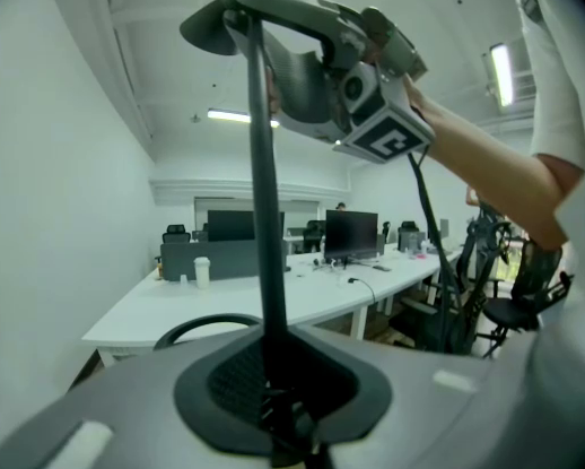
So how far away from us is the white cup @ (x=202, y=272) in this picture?
A: 0.9 meters
B: 1.6 meters
Answer:
A
Need depth of pixel (x=128, y=209) from the camera.
A: 0.7 meters
B: 1.2 meters
C: 1.9 meters
Answer:
C
In this picture, how far from the camera is pixel (x=413, y=332)?
A: 0.9 meters
B: 1.8 meters
Answer:
A
How far into the scene is pixel (x=347, y=183), counting from the camera?
A: 5.6 meters
B: 2.9 meters
Answer:
A
Guess how far pixel (x=349, y=205) is from the lens.
A: 10.2 meters
B: 5.5 meters
Answer:
B
Is distance camera to pixel (x=418, y=288) smaller than 1 meter?
A: No
B: Yes
Answer:
A
